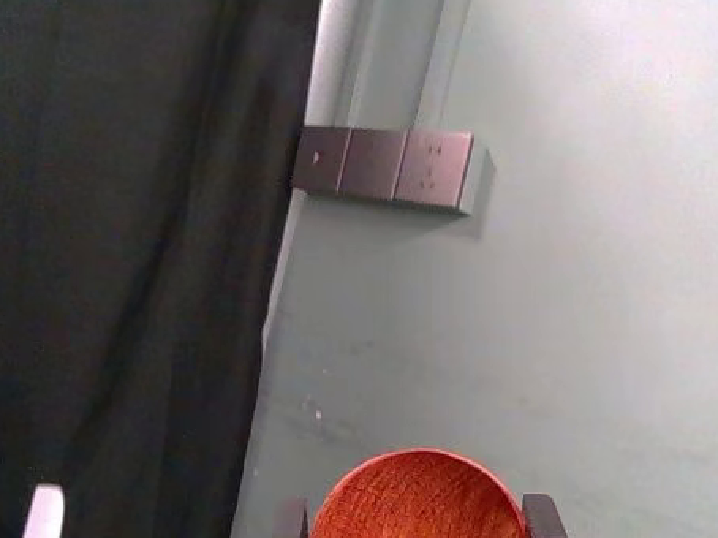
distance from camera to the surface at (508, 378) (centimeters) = 67.7
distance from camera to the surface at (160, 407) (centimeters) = 83.5
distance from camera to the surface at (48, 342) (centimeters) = 74.9
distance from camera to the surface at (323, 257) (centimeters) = 85.1
